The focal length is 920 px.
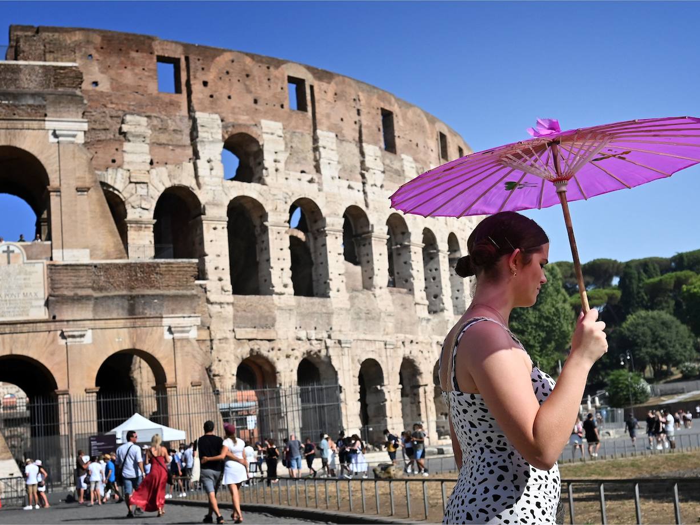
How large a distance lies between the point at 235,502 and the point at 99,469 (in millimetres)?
6401

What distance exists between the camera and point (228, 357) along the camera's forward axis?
24663 mm

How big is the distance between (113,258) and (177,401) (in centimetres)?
338

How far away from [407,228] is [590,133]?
2792 cm

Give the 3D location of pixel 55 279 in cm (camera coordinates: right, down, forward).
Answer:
(-609, 36, 1902)

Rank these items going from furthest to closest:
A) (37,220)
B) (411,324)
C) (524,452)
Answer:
(411,324), (37,220), (524,452)

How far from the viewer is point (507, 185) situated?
3346mm

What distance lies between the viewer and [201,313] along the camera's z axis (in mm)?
24151

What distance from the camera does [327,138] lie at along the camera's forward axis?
92.1 ft

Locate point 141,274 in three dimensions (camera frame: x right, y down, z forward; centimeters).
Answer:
(-448, 27, 1976)

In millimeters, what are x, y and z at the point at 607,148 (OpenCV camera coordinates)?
(896, -395, 3178)

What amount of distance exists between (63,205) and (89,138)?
5.13 m

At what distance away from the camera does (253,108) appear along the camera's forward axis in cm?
2644

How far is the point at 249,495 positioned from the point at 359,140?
58.2 ft

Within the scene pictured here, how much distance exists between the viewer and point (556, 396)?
213cm

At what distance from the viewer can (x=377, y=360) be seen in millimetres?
28401

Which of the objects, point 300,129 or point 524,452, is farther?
point 300,129

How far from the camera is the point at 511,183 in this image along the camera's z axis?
3.33m

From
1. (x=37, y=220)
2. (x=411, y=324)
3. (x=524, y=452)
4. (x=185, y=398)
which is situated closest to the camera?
(x=524, y=452)

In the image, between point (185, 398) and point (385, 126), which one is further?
point (385, 126)

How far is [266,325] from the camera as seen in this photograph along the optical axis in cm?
2553

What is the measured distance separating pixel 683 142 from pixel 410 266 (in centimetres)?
2757

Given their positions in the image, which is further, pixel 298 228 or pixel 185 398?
pixel 298 228
